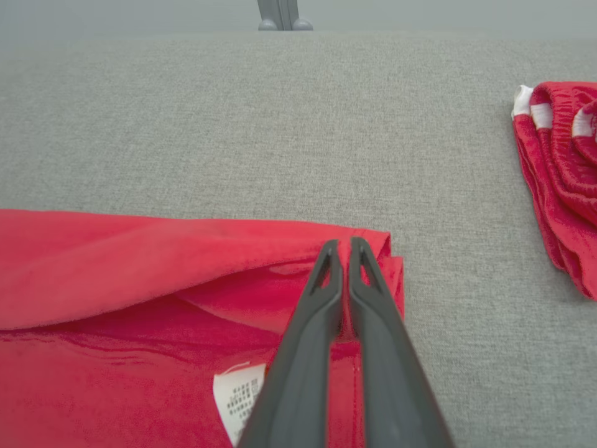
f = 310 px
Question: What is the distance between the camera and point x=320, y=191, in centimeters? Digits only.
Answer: 20.5

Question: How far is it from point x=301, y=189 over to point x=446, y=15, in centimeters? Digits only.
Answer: 54.2

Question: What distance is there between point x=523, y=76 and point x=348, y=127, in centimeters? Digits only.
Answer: 17.1

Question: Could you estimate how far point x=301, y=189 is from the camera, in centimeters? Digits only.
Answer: 20.7

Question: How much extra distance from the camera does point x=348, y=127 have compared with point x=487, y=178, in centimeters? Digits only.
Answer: 3.6

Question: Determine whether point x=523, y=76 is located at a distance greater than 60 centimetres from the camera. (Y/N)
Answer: N

